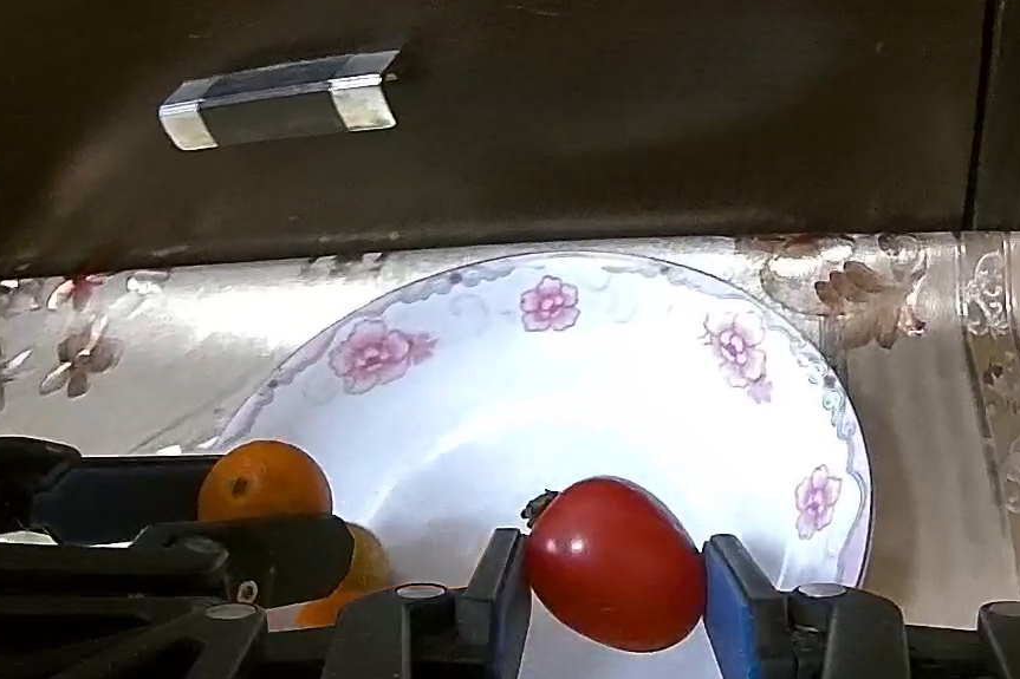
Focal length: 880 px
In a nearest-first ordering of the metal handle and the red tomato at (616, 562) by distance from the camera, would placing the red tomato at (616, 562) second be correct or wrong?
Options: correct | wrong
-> wrong
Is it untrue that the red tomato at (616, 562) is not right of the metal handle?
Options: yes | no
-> yes
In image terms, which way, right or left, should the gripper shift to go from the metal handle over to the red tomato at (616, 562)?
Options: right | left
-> right
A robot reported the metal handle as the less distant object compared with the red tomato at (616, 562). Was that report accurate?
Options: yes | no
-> no
